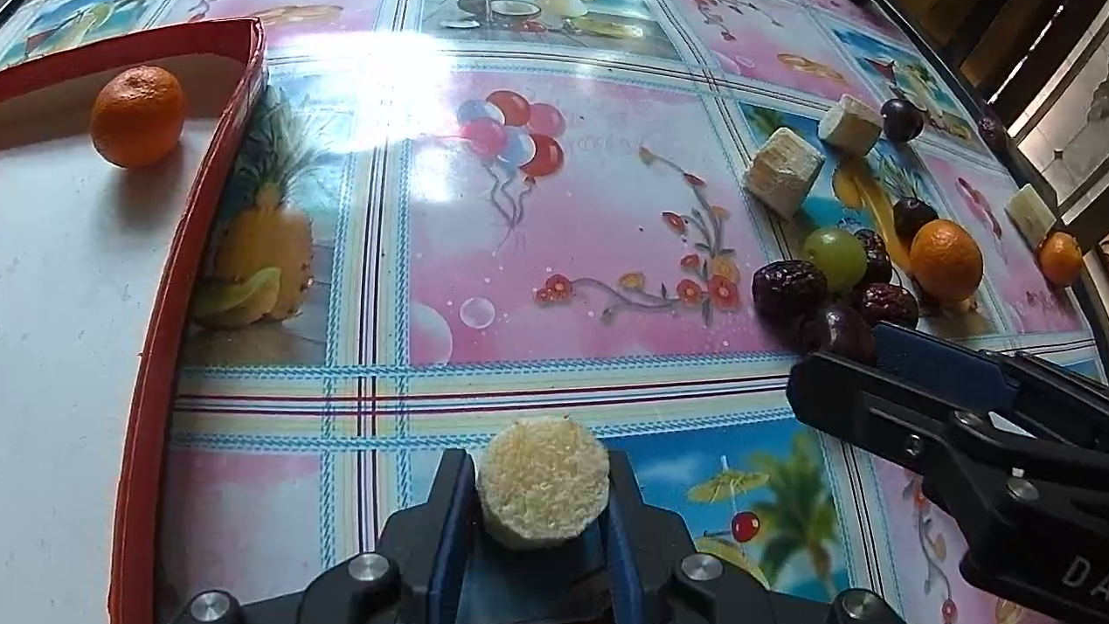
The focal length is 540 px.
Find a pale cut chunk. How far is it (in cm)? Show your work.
Pixel: (543, 474)
Opposite edges: (478, 489), (608, 475)
Apparent size = sqrt((608 - 478)^2 + (489 - 475)^2) = 131 px
Physical size: about 2.7 cm
Distance = focal length * physical size / apparent size = 540 * 2.7 / 131 = 11.1 cm
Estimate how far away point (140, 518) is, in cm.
8.8
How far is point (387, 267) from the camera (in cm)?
15.3
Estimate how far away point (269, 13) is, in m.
0.21
